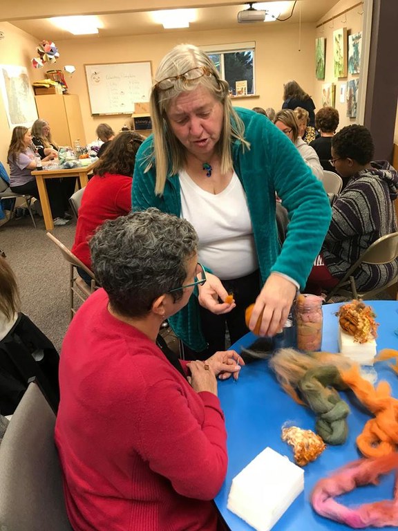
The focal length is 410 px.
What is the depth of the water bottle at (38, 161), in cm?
555.5
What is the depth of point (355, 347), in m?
1.200
